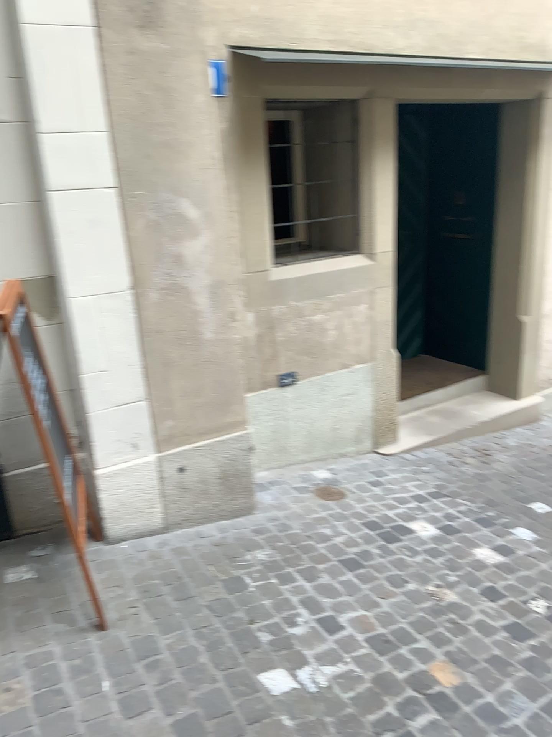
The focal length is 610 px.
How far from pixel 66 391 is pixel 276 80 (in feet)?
6.18

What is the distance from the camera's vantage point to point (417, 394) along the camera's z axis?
15.1 ft

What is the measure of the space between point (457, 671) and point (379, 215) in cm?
250

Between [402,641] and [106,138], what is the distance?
2190 millimetres

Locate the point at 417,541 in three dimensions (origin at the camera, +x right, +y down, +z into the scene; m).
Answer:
(0.68, 0.86, 2.91)

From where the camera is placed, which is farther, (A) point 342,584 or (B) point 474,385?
(B) point 474,385

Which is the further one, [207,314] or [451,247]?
[451,247]

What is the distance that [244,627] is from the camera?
2225 mm

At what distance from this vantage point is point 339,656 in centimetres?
213

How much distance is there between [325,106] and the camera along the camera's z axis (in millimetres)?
3547

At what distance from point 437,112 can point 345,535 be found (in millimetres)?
3297

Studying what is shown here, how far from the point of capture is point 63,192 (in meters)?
2.32

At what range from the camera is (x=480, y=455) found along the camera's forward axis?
13.1 ft

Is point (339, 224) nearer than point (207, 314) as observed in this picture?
No

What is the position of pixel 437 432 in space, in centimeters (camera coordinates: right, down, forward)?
(114, 50, 428)

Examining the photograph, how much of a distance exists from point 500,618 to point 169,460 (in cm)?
152

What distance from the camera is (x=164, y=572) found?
2506 mm

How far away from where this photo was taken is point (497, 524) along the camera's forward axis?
3.14 metres

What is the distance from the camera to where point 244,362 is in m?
3.38

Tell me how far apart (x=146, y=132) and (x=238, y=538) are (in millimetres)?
1800

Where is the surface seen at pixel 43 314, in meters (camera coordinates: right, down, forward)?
(-0.97, -0.19, 2.55)

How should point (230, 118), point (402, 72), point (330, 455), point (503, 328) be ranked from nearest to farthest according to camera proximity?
point (230, 118)
point (402, 72)
point (330, 455)
point (503, 328)

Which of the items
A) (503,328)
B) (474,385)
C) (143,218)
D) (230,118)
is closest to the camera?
(143,218)
